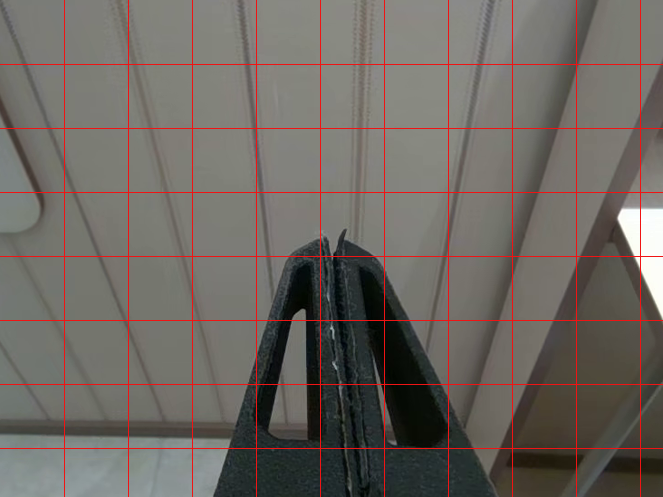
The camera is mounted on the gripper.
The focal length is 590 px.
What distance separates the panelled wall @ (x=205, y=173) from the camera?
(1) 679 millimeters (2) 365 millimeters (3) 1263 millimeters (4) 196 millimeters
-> (1)
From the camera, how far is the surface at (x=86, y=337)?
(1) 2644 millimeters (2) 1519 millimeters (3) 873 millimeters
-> (3)
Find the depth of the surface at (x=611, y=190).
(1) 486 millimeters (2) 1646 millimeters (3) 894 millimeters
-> (1)
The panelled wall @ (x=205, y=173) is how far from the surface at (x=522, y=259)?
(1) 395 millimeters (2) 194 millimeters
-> (1)
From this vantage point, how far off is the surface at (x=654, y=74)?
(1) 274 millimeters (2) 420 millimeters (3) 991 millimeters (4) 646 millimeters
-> (2)
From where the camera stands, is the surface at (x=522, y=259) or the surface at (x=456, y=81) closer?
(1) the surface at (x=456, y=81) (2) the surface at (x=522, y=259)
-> (1)
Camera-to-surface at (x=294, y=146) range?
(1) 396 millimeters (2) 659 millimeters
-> (2)
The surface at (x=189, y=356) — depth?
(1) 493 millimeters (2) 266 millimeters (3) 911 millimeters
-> (3)
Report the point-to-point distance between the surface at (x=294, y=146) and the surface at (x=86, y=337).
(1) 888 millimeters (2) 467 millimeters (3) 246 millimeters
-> (2)
